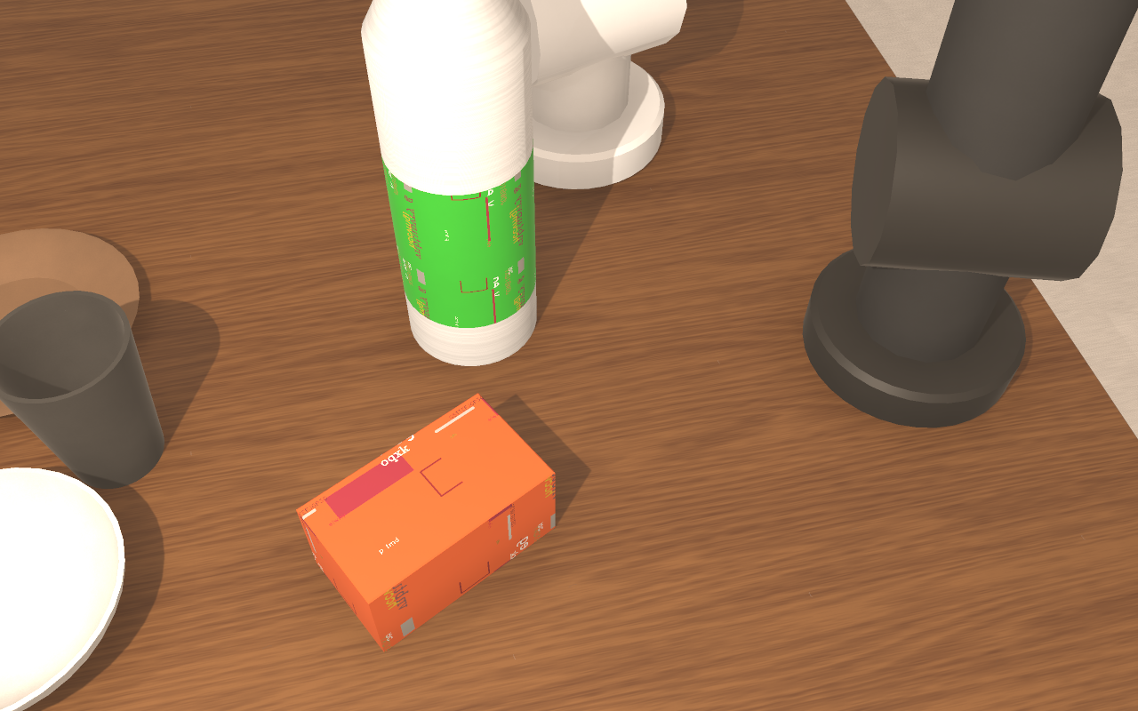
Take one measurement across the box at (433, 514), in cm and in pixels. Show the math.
Actual span ≈ 9.1 cm
Edge pixels: (387, 451), (481, 580)
Span in pixels = √((481 − 387)² + (580 − 451)²) = 160 px
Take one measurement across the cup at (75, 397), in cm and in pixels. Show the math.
Actual span ≈ 12.1 cm
Edge pixels: (44, 295), (103, 488)
Span in pixels = √((103 − 44)² + (488 − 295)²) = 202 px
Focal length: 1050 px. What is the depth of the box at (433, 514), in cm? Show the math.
Distance = focal length × actual span / span in pixels = 1050 × 9.1 / 160 = 59.7 cm
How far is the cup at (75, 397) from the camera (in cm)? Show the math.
Distance = focal length × actual span / span in pixels = 1050 × 12.1 / 202 = 62.9 cm
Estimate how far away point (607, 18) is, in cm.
70.9
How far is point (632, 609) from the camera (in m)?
0.594
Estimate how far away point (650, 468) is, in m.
0.652
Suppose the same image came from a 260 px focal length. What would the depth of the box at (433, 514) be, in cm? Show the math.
Distance = focal length × actual span / span in pixels = 260 × 9.1 / 160 = 14.8 cm
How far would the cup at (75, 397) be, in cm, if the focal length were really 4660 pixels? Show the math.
Distance = focal length × actual span / span in pixels = 4660 × 12.1 / 202 = 279.1 cm
